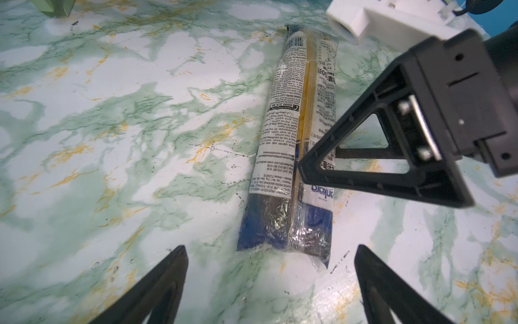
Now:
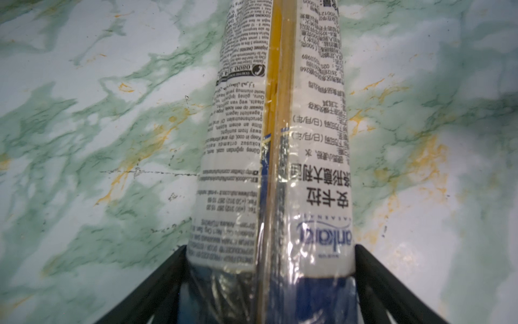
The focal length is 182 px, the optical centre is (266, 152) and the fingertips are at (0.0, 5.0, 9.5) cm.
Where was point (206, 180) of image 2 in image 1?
[266, 156]
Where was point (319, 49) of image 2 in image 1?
[325, 103]
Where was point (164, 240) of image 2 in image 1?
[228, 189]
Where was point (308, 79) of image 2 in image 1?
[319, 117]
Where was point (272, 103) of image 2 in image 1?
[300, 125]
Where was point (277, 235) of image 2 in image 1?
[301, 185]
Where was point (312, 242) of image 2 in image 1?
[316, 191]
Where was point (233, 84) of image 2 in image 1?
[282, 111]
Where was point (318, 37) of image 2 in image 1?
[325, 97]
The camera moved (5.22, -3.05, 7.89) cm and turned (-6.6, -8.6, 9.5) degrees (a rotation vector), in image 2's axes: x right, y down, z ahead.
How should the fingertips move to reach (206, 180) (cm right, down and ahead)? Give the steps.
In image 1: (266, 156)
Lens distortion: small
With the camera's turn undone = (266, 156) rotated by (6.6, 8.6, -9.5) degrees = (292, 133)
Parallax in x = 292 - 206 = 86 px
Pixels from centre = 292 - 266 = 26 px
Depth = (focal length × move right - pixels from centre × move ahead) / parallax = (182 × 5.22 - 26 × 7.89) / 86 = (950.04 - 205.14) / 86 = 744.9 / 86 = 8.7 cm
Right of the camera = (x - centre x) × depth / focal length = (206 - 266) × 8.7 / 182 = -2.9 cm
Down from the camera = (y - centre y) × depth / focal length = (180 - 152) × 8.7 / 182 = 1.3 cm
Offset = (right, down, depth) - fingertips = (-2.9, 1.3, 8.7) - (0.0, 5.0, 9.5) = (-2.9, -3.7, -0.8) cm
Between the fingers? no
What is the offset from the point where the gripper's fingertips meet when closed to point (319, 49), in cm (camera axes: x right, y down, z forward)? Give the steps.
In image 1: (325, 103)
Lens distortion: small
With the camera's turn undone = (325, 103) rotated by (6.6, 8.6, -9.5) degrees = (348, 63)
Parallax in x = 348 - 319 = 29 px
Pixels from centre = 348 - 266 = 82 px
Depth = (focal length × move right - pixels from centre × move ahead) / parallax = (182 × 5.22 - 82 × 7.89) / 29 = (950.04 - 646.98) / 29 = 303.06 / 29 = 10.5 cm
Right of the camera ≈ 3.0 cm
Down from the camera ≈ -5.7 cm
Offset = (right, down, depth) - fingertips = (3.0, -5.7, 10.5) - (0.0, 5.0, 9.5) = (3.0, -10.7, 1.0) cm
Between the fingers? no
